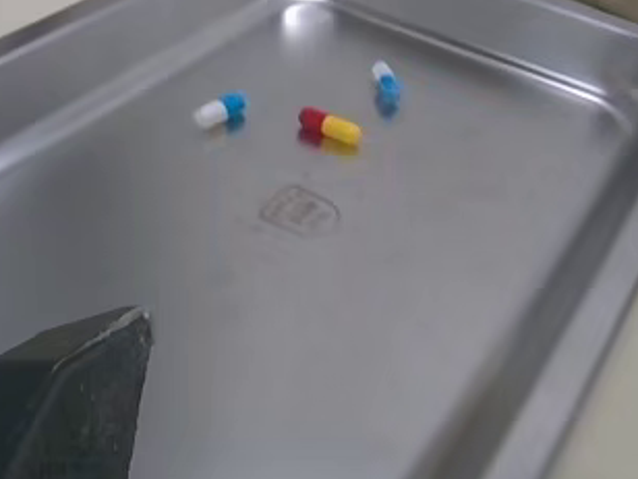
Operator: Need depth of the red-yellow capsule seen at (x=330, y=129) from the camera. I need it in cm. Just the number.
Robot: 27.5
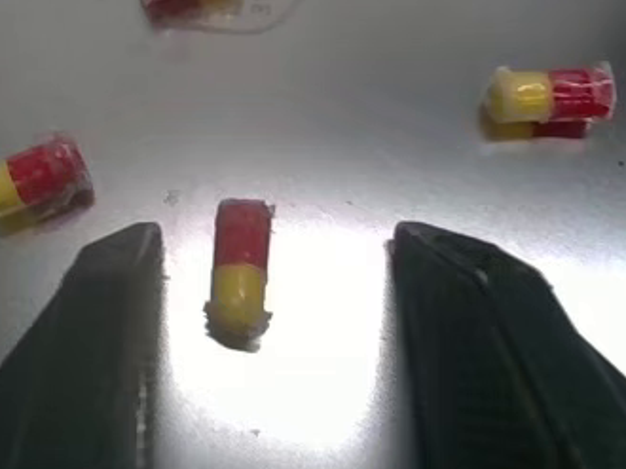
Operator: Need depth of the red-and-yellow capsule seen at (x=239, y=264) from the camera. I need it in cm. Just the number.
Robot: 9.7
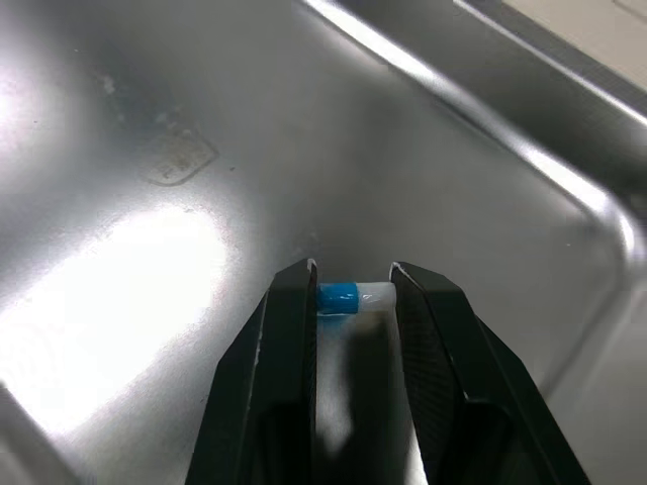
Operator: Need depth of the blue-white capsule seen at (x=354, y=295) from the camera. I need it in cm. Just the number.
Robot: 9.6
